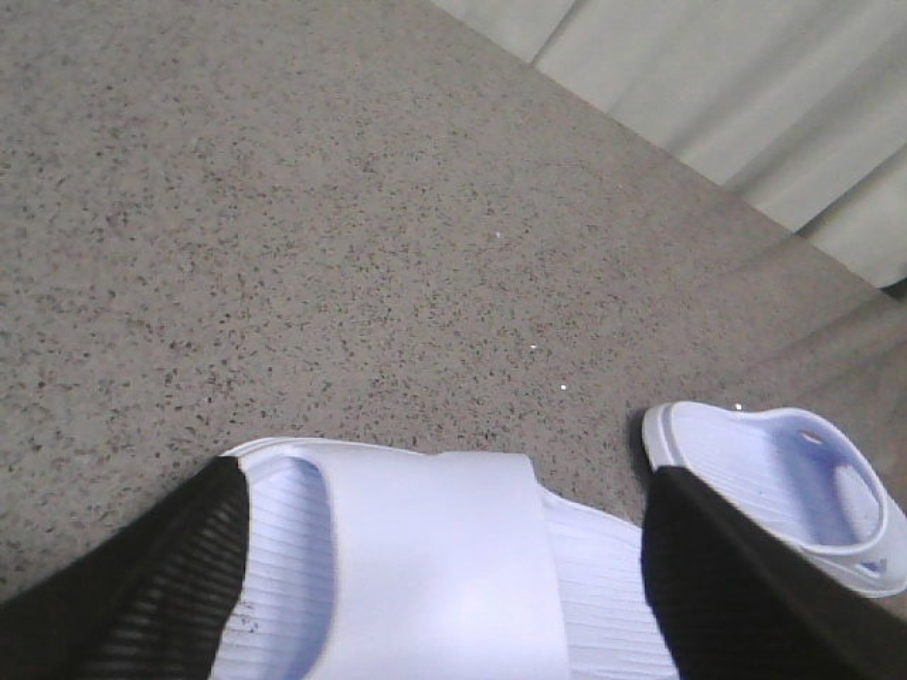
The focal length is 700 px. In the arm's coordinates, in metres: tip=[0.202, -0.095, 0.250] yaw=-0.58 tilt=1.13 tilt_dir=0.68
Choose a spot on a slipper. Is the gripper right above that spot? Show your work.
Slipper: at (782, 463)
Where the gripper would land: (172, 670)
Gap right in the image ≈ 0.346 m
Gap up in the image ≈ 0.162 m
Image right, in the arm's axes = (cos(yaw), sin(yaw)) = (cos(-0.58), sin(-0.58)) = (0.836, -0.548)
Image up, in the arm's axes = (-sin(yaw), cos(yaw)) = (0.548, 0.836)
Move = gap right * image right + gap up * image up = 0.346 * (0.836, -0.548) + 0.162 * (0.548, 0.836) = (0.378, -0.054) m
New position = tip + move = (0.202, -0.095) + (0.378, -0.054) = (0.580, -0.149) m
Distance to move = sqrt(0.378^2 + (-0.054)^2) = 0.382 m
Lined up (within 0.02 m)? 0.382 >= 0.02, so no
